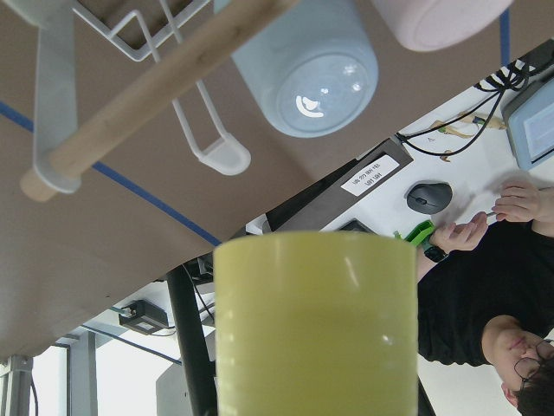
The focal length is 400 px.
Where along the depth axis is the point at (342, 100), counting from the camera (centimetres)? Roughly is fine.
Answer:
Roughly 19 centimetres.
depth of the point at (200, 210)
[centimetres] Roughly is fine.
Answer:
Roughly 48 centimetres.
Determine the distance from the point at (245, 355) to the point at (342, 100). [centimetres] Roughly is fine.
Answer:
Roughly 13 centimetres.
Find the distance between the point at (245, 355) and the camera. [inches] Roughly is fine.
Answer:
Roughly 4 inches.
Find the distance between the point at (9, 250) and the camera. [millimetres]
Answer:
Roughly 432 millimetres.
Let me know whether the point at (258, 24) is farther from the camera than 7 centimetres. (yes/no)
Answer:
Yes.
